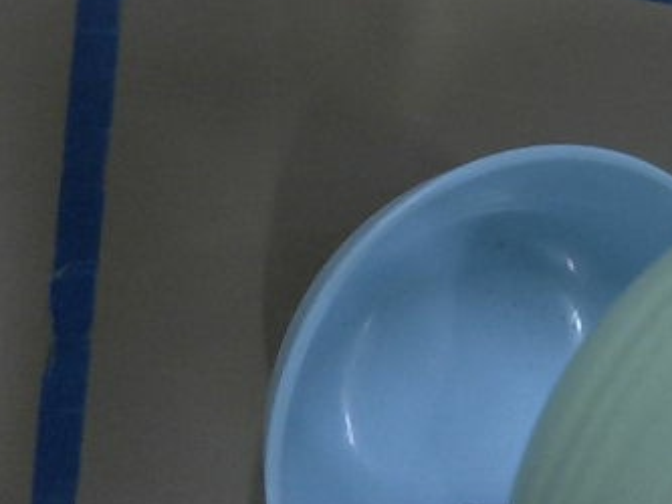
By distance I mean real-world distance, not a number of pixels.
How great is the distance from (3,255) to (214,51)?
6.9cm

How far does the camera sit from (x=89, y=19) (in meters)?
0.225

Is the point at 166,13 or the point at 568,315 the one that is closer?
the point at 166,13

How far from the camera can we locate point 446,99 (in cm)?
25.4

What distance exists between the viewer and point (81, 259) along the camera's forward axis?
9.10 inches

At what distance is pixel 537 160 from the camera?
0.674 feet

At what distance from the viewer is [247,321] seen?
0.245 meters

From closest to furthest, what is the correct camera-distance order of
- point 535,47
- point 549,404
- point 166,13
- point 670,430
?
point 670,430 → point 549,404 → point 166,13 → point 535,47

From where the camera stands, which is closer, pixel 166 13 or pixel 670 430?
pixel 670 430

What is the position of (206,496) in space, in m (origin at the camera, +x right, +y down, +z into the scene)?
(-0.033, 0.063, 0.249)

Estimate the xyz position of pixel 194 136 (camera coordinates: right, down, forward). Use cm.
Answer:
(-3.4, -2.9, 23.5)

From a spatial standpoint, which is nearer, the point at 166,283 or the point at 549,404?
the point at 549,404

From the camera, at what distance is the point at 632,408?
105 mm

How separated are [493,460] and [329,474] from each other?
5.3 centimetres

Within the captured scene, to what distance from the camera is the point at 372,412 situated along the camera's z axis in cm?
24.9

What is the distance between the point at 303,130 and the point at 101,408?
8.5 centimetres

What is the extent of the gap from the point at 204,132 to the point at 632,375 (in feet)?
0.495

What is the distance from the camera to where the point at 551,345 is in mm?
264

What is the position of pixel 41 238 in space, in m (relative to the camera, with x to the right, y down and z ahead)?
(-0.068, -0.003, 0.228)

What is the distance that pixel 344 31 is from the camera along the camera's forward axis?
24.3 cm

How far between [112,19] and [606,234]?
13.4 centimetres

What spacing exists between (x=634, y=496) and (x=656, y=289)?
0.101ft

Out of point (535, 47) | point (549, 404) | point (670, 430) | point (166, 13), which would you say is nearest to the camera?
point (670, 430)
